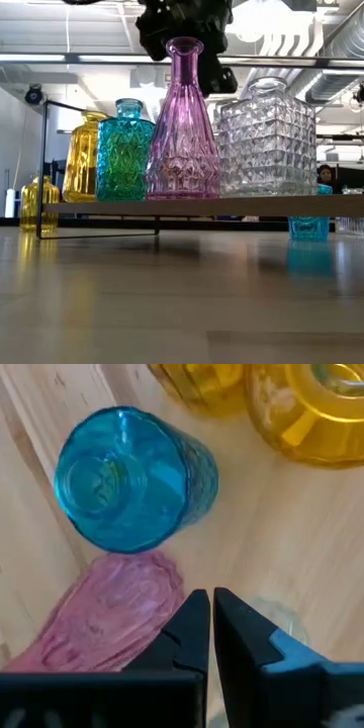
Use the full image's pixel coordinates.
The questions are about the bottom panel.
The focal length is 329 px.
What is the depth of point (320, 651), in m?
0.22
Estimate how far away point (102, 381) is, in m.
0.26
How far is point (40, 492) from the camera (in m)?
0.30
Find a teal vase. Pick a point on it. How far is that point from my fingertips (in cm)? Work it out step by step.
Where the fingertips would meet: pixel (209, 602), depth ≈ 10.9 cm
Teal vase: pixel (131, 475), depth ≈ 12.9 cm
Ahead = object depth − fingertip depth = 12.9 − 10.9 = 2.0 cm
Right of the fingertips ≈ -2.9 cm
Down from the fingertips ≈ -4.6 cm
Total distance = √(ahead² + right² + down²) = √(2.0² + (-2.9)² + (-4.6)²) = 5.8 cm
